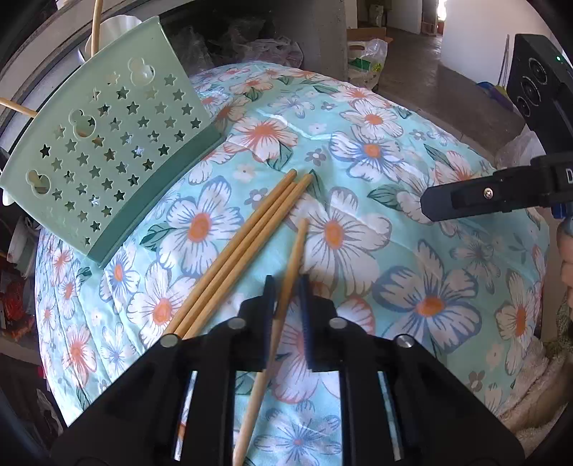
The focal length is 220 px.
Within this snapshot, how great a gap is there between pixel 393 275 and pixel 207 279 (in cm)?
10.9

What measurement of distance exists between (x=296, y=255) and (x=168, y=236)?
0.094m

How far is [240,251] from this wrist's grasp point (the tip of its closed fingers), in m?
0.035

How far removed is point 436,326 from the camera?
9.6 centimetres

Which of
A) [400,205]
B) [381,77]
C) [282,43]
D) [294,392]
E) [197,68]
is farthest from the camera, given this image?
[381,77]

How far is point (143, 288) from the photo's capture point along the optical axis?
0.429ft

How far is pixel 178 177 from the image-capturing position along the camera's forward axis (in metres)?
0.173

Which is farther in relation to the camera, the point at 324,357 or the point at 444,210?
the point at 444,210

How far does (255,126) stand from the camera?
194mm

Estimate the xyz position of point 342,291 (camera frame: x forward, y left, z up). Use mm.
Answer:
(113, -30, -34)

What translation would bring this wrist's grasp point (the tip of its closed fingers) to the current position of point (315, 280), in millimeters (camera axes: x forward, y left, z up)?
(-12, -16, 6)

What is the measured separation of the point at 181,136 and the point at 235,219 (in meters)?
0.097

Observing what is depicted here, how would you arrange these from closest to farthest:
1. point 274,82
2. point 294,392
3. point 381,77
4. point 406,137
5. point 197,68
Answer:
point 294,392, point 406,137, point 274,82, point 197,68, point 381,77

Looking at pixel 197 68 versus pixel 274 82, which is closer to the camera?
pixel 274 82

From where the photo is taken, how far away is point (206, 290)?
12.2 centimetres

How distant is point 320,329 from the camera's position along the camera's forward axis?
77mm

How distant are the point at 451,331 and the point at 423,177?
0.119 m

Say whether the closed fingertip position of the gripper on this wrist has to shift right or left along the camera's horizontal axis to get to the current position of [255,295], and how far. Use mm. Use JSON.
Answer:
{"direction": "left", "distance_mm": 19}

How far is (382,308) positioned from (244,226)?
9.6 cm

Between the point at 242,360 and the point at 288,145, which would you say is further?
the point at 288,145

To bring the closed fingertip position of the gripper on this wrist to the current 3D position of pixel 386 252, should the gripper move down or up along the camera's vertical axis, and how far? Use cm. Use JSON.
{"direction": "up", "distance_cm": 2.1}

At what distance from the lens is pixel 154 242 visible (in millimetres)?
144

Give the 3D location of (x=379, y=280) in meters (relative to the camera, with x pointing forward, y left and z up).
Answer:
(0.111, -0.050, -0.029)

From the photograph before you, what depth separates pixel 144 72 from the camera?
0.355 feet

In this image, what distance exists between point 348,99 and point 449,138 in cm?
12.4

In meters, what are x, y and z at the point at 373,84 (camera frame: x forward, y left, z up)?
(0.708, -0.348, 0.587)

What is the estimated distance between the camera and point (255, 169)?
16.5cm
